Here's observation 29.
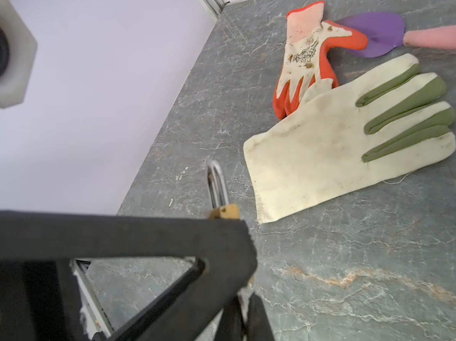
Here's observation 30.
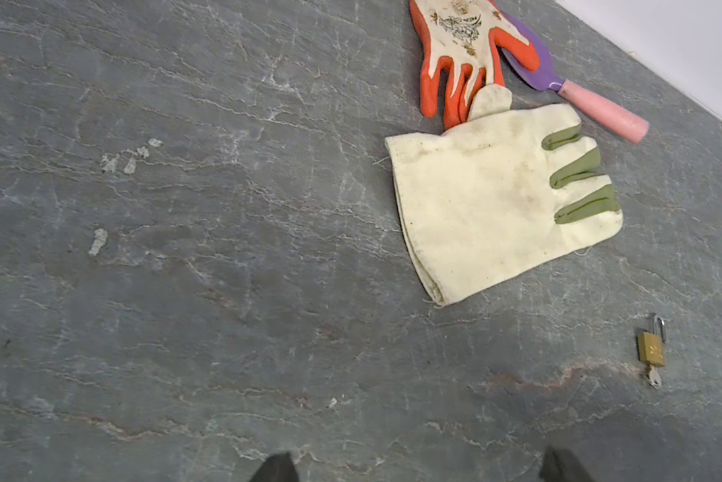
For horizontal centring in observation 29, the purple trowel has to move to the left.
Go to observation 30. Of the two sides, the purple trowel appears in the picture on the right.
